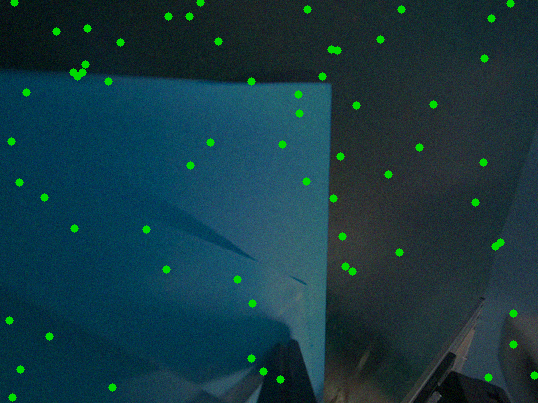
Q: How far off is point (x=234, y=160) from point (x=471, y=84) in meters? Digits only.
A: 0.18
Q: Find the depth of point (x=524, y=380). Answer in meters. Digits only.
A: 0.07
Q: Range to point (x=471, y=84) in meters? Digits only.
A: 0.14
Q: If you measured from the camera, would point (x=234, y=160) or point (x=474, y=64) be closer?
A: point (x=234, y=160)
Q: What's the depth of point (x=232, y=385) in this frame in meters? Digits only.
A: 0.08
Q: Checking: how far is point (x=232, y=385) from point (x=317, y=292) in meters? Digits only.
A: 0.05
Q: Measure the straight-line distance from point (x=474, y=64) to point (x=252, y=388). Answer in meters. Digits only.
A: 0.21
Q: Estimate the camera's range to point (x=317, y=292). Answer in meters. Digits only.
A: 0.10
